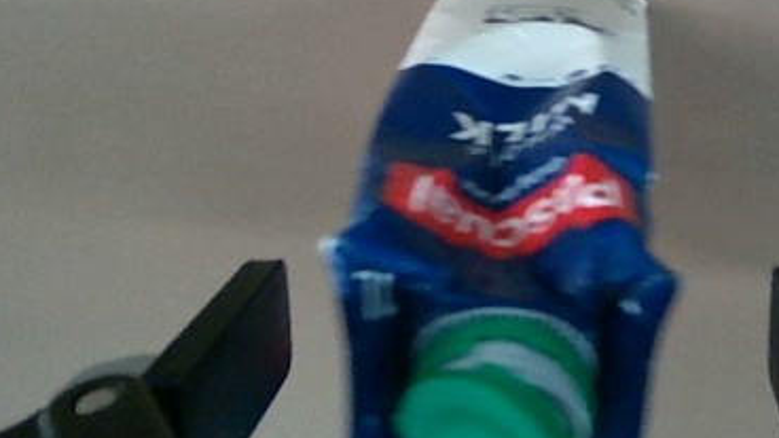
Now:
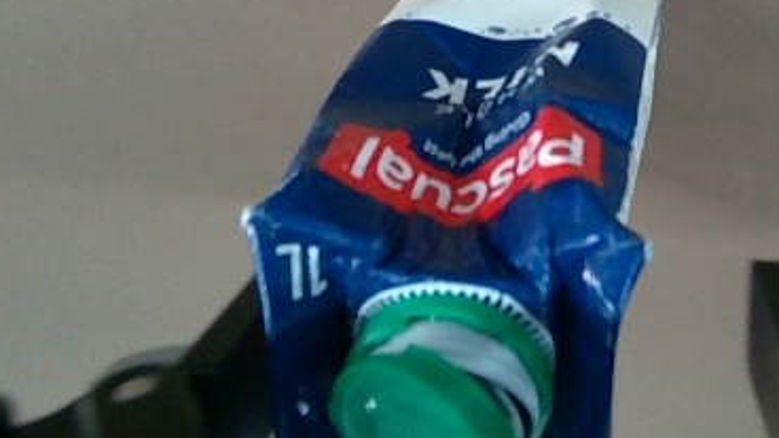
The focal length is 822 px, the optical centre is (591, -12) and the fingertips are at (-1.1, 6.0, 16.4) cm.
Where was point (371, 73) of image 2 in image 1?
[405, 113]
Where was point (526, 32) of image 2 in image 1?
[540, 81]
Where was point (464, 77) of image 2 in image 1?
[487, 120]
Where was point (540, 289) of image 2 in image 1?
[587, 315]
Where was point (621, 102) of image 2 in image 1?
[635, 150]
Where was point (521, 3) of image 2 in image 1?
[533, 53]
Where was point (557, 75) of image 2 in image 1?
[583, 124]
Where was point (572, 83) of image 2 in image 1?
[595, 132]
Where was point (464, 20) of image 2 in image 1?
[482, 66]
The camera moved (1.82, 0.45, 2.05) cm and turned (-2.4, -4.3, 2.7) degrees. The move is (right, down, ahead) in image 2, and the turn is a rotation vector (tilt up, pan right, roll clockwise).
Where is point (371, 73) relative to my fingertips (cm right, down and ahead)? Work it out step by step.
In image 1: (405, 113)
Lens distortion: small
Corrected for the turn = (405, 113) rotated by (2.4, 4.3, -2.7) degrees = (475, 84)
Disparity in x = 475 - 371 = 104 px
Pixels from centre = 475 - 591 = -116 px
Depth = (focal length · move right - pixels from centre · move ahead) / disparity = (822 · 1.82 - (-116) · 2.05) / 104 = (1496.04 - (-237.8)) / 104 = 1733.84 / 104 = 16.7 cm
Right of the camera = (x - centre x) · depth / focal length = (371 - 591) · 16.7 / 822 = -4.5 cm
Down from the camera = (y - centre y) · depth / focal length = (73 - (-12)) · 16.7 / 822 = 1.7 cm
From the fingertips = (right, down, depth) - fingertips = (-4.5, 1.7, 16.7) - (-1.1, 6.0, 16.4) = (-3.4, -4.3, 0.3) cm
Would closing now pinch that exact spot? no
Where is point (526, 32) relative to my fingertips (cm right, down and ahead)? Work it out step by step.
In image 1: (540, 81)
Lens distortion: small
Corrected for the turn = (540, 81) rotated by (2.4, 4.3, -2.7) degrees = (605, 47)
Disparity in x = 605 - 526 = 79 px
Pixels from centre = 605 - 591 = 14 px
Depth = (focal length · move right - pixels from centre · move ahead) / disparity = (822 · 1.82 - 14 · 2.05) / 79 = (1496.04 - 28.7) / 79 = 1467.34 / 79 = 18.6 cm
Right of the camera = (x - centre x) · depth / focal length = (526 - 591) · 18.6 / 822 = -1.5 cm
Down from the camera = (y - centre y) · depth / focal length = (32 - (-12)) · 18.6 / 822 = 1.0 cm
From the fingertips = (right, down, depth) - fingertips = (-1.5, 1.0, 18.6) - (-1.1, 6.0, 16.4) = (-0.4, -5.0, 2.2) cm
Would closing now pinch that exact spot? no
